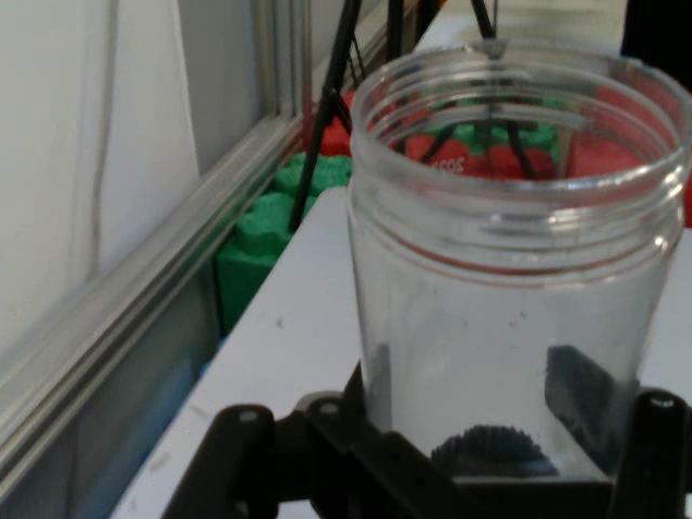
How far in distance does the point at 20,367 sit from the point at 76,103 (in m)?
0.274

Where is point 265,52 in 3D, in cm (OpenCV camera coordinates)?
(-13.2, -33.9, 108.4)

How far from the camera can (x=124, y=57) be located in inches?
29.33

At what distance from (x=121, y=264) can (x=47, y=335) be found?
13.0 centimetres

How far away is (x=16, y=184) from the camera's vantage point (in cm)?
62.5

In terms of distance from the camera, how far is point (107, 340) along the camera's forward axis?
654mm

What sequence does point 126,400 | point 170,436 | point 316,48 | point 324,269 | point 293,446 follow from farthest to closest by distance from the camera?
point 316,48
point 126,400
point 324,269
point 170,436
point 293,446

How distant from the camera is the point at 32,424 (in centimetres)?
55.5

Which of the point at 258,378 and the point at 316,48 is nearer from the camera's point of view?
the point at 258,378

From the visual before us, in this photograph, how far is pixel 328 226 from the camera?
0.802 meters

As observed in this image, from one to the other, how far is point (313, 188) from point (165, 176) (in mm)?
230

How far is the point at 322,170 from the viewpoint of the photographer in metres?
1.044

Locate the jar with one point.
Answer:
(495, 451)

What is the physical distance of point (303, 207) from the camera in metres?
0.881

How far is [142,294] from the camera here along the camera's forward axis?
0.707 m

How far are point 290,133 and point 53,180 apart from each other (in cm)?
50.7

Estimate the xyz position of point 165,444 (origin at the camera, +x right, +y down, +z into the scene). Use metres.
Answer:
(-0.141, 0.145, 0.520)

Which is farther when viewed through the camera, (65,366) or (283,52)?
(283,52)
